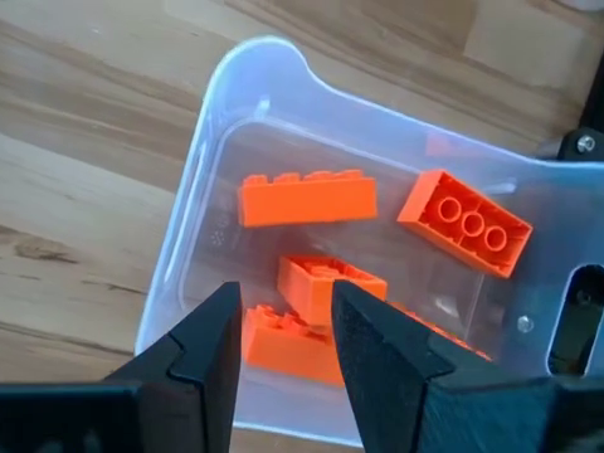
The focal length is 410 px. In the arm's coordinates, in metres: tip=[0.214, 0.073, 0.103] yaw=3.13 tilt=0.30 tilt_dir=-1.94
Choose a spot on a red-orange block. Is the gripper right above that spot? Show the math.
Red-orange block: at (449, 213)
Spot straight below the gripper: (246, 244)
Gap right in the picture ≈ 0.105 m
Gap up in the picture ≈ 0.019 m
Picture right, in the arm's axes = (cos(yaw), sin(yaw)) = (cos(3.13), sin(3.13)) = (-1.000, 0.012)
Picture up, in the arm's axes = (-sin(yaw), cos(yaw)) = (-0.012, -1.000)
Move = gap right × picture right + gap up × picture up = 0.105 × (-1.000, 0.012) + 0.019 × (-0.012, -1.000) = (-0.105, -0.018) m
Target = tip + move = (0.214, 0.073) + (-0.105, -0.018) = (0.109, 0.055) m
Length of the move = √((-0.105)² + (-0.018)²) = 0.107 m
Lined up (within 0.02 m)? 0.107 ≥ 0.02, so no
